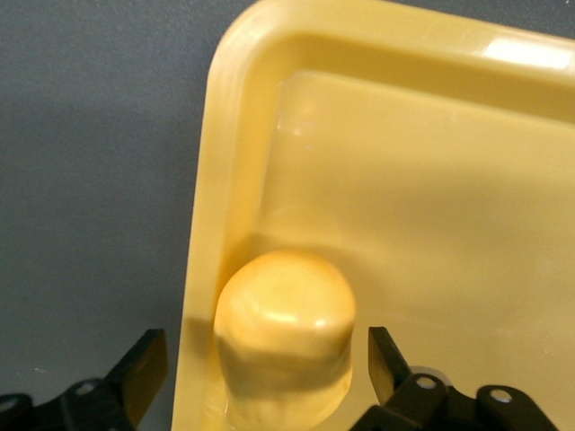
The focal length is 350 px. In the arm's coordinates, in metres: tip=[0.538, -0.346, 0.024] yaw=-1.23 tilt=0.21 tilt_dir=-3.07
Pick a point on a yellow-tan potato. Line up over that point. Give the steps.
Yellow-tan potato: pixel (285, 345)
Where the gripper would land: (268, 350)
Gap right in the picture ≈ 0.010 m
Gap up in the picture ≈ 0.019 m
Picture right, in the arm's axes = (cos(yaw), sin(yaw)) = (cos(-1.23), sin(-1.23)) = (0.334, -0.942)
Picture up, in the arm's axes = (-sin(yaw), cos(yaw)) = (0.942, 0.334)
Move = gap right * picture right + gap up * picture up = 0.010 * (0.334, -0.942) + 0.019 * (0.942, 0.334) = (0.021, -0.003) m
New position = tip + move = (0.538, -0.346) + (0.021, -0.003) = (0.559, -0.349) m
Distance to move = sqrt(0.021^2 + (-0.003)^2) = 0.021 m
Lined up to begin with (within 0.02 m)? 0.021 >= 0.02, so no
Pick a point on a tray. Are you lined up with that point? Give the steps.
Tray: pixel (212, 180)
Where the gripper would land: (268, 350)
Gap right in the picture ≈ -0.019 m
Gap up in the picture ≈ 0.081 m
Picture right, in the arm's axes = (cos(yaw), sin(yaw)) = (cos(-1.23), sin(-1.23)) = (0.334, -0.942)
Picture up, in the arm's axes = (-sin(yaw), cos(yaw)) = (0.942, 0.334)
Move = gap right * picture right + gap up * picture up = -0.019 * (0.334, -0.942) + 0.081 * (0.942, 0.334) = (0.070, 0.045) m
New position = tip + move = (0.538, -0.346) + (0.070, 0.045) = (0.608, -0.301) m
Distance to move = sqrt(0.070^2 + 0.045^2) = 0.083 m
Lined up (within 0.02 m)? 0.083 >= 0.02, so no
